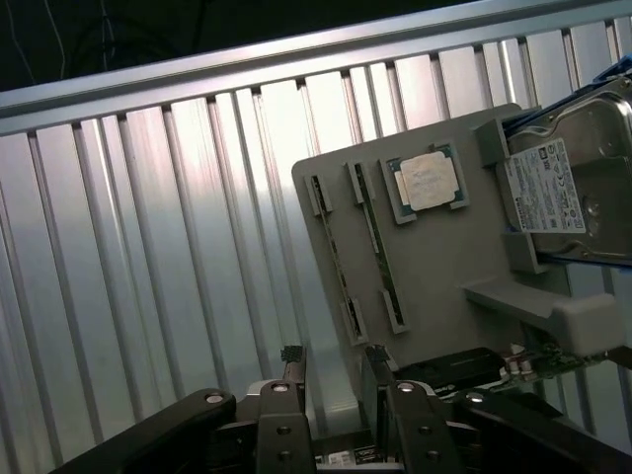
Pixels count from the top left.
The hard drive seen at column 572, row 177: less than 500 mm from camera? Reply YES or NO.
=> YES.
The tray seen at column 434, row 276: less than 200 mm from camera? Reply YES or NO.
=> NO.
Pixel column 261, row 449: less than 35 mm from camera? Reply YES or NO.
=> NO.
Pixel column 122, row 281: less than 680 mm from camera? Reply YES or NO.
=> YES.
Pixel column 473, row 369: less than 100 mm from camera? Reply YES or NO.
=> NO.
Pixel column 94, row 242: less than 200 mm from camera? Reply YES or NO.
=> NO.
